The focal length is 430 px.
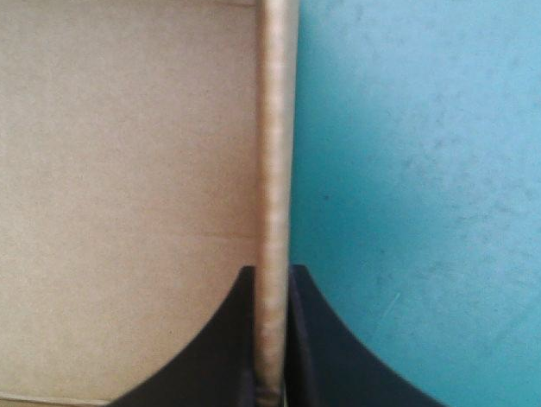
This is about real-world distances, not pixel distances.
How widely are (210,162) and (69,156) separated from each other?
0.185ft

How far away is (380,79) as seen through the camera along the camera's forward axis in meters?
0.16

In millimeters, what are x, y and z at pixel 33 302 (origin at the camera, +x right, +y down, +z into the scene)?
(-101, 42, 186)

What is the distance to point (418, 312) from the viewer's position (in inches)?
7.00

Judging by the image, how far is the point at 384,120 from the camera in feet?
0.54

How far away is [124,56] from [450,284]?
155 millimetres

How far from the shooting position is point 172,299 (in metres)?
0.18

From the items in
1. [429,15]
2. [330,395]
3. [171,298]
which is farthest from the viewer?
[171,298]

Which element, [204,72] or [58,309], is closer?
[204,72]

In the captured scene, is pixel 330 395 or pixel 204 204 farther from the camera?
pixel 204 204

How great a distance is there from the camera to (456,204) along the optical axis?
166mm

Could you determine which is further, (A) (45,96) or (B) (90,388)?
(B) (90,388)

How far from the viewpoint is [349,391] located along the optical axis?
0.07 metres

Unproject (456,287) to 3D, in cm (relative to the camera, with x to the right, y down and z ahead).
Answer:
(7.4, 3.3, 17.3)

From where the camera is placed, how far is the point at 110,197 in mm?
171

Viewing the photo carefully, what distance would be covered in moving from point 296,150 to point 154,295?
0.08 m

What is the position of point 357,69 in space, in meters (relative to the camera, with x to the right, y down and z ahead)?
(0.033, -0.051, 0.162)

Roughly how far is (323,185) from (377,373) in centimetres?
10.8

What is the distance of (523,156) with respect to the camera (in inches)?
6.25

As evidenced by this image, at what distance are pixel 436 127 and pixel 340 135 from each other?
0.117ft

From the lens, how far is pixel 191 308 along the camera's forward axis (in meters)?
0.18

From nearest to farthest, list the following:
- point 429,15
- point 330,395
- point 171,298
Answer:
point 330,395 < point 429,15 < point 171,298

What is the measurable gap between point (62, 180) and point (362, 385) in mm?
147
